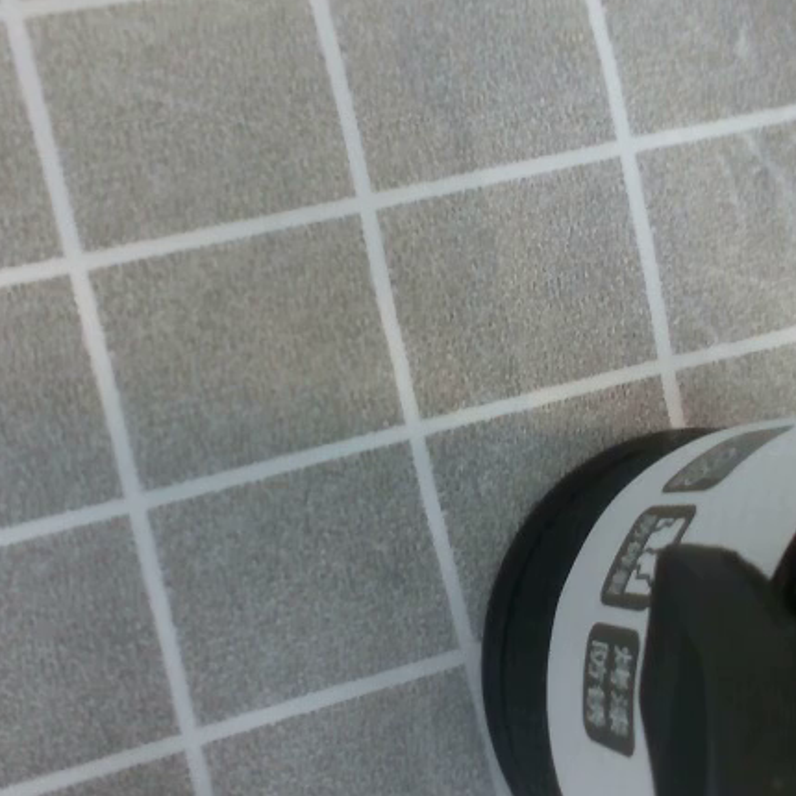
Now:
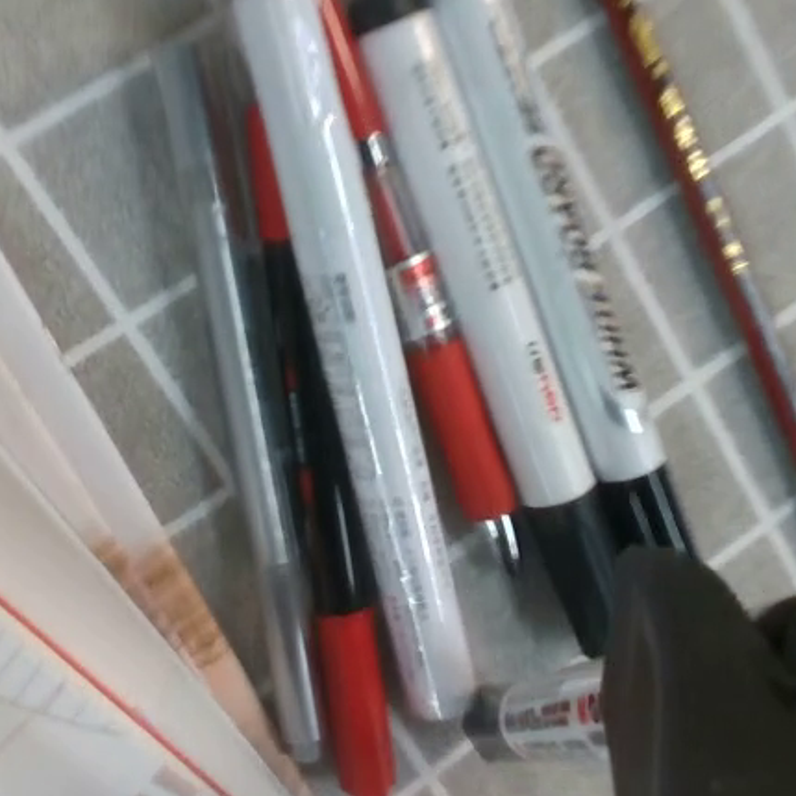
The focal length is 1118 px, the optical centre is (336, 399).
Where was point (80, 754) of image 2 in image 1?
out of view
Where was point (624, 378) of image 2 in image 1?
out of view
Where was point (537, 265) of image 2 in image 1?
out of view
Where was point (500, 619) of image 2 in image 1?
out of view
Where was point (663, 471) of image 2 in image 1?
out of view
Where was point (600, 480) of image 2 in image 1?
out of view
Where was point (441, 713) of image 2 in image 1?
out of view
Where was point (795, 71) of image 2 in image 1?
out of view
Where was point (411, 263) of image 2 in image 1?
out of view
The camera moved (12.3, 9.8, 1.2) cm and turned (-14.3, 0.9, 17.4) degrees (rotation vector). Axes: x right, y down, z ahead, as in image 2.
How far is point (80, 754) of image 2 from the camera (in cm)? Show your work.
Same point in image 1: out of view, so can't triangulate
Estimated depth ≈ 18.4 cm
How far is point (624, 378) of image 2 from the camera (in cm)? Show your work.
Same point in image 1: out of view, so can't triangulate
Estimated depth ≈ 22.8 cm
